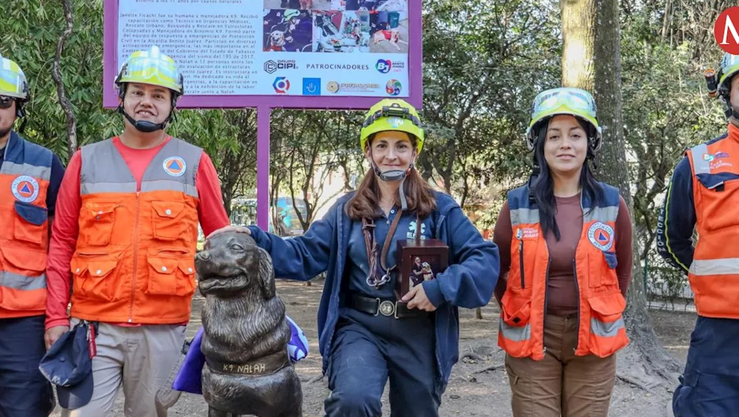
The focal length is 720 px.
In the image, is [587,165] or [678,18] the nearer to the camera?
[587,165]

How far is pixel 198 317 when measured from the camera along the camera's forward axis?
11.9 metres

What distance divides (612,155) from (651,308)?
786cm

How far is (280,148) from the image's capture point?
18056 millimetres

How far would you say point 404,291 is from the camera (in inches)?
139

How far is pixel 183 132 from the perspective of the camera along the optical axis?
36.7 ft

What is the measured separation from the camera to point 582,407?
12.1 feet

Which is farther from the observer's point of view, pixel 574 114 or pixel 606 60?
pixel 606 60

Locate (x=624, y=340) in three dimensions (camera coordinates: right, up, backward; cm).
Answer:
(131, -68, -372)

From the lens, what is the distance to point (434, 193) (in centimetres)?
395

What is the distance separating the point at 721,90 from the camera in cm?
381

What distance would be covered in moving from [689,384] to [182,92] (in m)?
3.13

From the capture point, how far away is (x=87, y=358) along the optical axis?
3.60 metres

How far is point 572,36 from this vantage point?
6927 mm

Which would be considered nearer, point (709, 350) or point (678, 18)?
point (709, 350)

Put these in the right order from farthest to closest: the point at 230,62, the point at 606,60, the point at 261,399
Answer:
the point at 606,60 → the point at 230,62 → the point at 261,399

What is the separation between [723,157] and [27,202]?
11.9ft

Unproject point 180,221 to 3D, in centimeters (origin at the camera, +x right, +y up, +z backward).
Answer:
(-100, -7, -379)

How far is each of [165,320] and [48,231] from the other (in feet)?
2.76

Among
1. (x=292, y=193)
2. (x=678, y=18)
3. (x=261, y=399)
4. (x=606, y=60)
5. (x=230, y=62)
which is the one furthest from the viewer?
(x=292, y=193)

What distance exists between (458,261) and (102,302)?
1.86m

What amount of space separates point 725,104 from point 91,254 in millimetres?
3418

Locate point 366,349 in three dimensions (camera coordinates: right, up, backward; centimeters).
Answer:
(-1, -71, -365)
